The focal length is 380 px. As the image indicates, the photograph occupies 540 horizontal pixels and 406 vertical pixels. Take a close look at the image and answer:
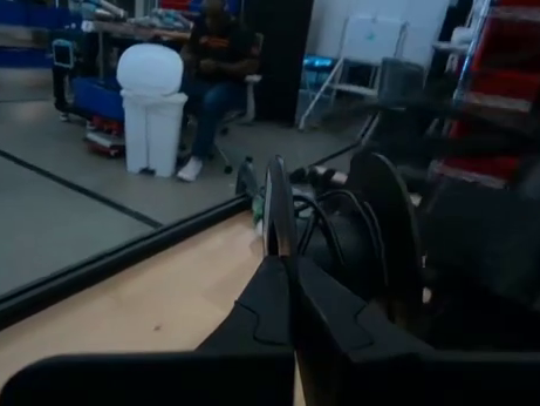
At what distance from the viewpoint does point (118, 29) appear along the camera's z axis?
332.7 cm

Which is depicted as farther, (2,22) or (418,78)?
(2,22)

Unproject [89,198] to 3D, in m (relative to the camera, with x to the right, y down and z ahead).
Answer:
(-1.119, -0.025, 2.309)

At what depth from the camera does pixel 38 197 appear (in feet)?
7.30

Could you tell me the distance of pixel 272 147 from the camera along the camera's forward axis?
3.71 meters

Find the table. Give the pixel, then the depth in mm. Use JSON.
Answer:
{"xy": [151, 306], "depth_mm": 346}

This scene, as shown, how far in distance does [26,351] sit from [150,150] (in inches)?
104.60

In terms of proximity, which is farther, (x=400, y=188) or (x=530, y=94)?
(x=530, y=94)

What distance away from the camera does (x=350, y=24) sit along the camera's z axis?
4.53 m

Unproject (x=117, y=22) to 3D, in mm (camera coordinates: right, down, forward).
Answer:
(-1403, -1651, 3447)

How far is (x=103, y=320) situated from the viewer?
0.32 meters

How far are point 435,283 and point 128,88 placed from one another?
8.955 feet

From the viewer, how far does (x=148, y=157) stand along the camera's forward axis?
9.257 feet

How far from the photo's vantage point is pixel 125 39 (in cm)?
343.1

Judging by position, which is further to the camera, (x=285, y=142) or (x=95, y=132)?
(x=285, y=142)

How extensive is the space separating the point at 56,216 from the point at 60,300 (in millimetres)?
1976

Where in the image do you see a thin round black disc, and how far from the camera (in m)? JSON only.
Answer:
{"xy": [279, 204], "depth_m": 0.127}

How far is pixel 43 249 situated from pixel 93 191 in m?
0.74

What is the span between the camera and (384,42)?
14.401ft
